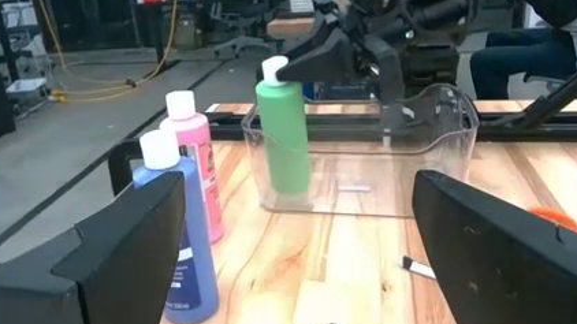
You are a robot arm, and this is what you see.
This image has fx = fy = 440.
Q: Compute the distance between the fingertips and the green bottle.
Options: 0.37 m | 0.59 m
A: 0.37 m
